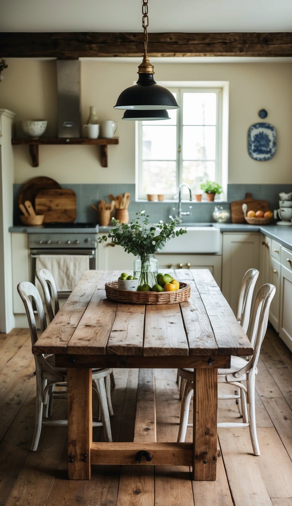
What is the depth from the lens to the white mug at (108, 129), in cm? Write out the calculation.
Edge pixels: (108, 120), (108, 138)
Real span parallel to the image plane ≈ 18.6 cm
Span in pixels = 138 − 120 = 18 px
Focal length ≈ 520 px
Depth = focal length × real span / span in pixels = 520 × 18.6 / 18 = 537.3 cm
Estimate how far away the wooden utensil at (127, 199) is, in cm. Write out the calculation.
Edge pixels: (126, 192), (126, 209)
Real span parallel to the image plane ≈ 17.9 cm
Span in pixels = 209 − 192 = 17 px
Depth = focal length × real span / span in pixels = 520 × 17.9 / 17 = 547.5 cm
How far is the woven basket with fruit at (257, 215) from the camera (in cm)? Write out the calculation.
Edge pixels: (241, 208), (273, 217)
Real span parallel to the image plane ≈ 33.4 cm
Span in pixels = √((273 − 241)² + (217 − 208)²) = 33 px
Depth = focal length × real span / span in pixels = 520 × 33.4 / 33 = 526.3 cm
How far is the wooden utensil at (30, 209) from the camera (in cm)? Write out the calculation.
Edge pixels: (27, 200), (33, 217)
Real span parallel to the image plane ≈ 18.5 cm
Span in pixels = √((33 − 27)² + (217 − 200)²) = 18 px
Depth = focal length × real span / span in pixels = 520 × 18.5 / 18 = 534.4 cm
